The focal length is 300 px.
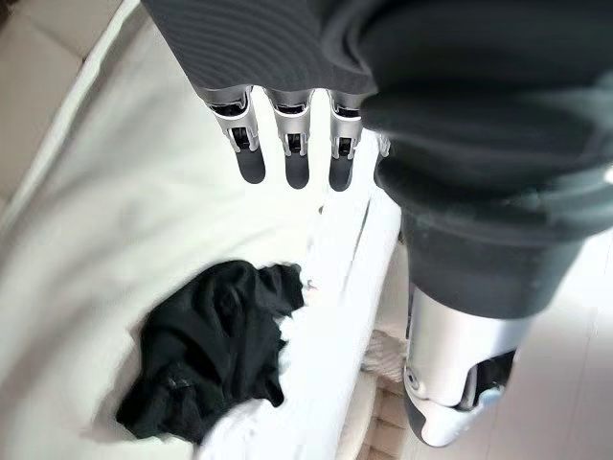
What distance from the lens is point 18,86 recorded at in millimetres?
383

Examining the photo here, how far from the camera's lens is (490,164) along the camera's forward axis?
0.053 meters

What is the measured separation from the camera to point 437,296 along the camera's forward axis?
71 mm

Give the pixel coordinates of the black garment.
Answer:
(215, 354)

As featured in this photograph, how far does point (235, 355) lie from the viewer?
1.478ft

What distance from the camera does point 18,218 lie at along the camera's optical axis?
0.396 metres

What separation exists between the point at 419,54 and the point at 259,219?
50.1 centimetres

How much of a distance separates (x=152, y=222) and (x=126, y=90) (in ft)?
0.651

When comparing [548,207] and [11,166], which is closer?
[548,207]

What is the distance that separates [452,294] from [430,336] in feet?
0.054

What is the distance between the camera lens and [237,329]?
0.452 meters

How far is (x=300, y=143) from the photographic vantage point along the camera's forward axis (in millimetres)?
164

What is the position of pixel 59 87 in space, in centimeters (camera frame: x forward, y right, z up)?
(41.0, -34.9, 21.7)

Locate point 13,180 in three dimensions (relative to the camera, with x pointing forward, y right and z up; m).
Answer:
(0.387, -0.391, 0.085)

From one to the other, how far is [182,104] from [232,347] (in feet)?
1.164

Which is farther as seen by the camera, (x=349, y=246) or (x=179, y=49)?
(x=349, y=246)

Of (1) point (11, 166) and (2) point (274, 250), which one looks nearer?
(1) point (11, 166)

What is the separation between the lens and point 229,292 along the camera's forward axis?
0.460 metres
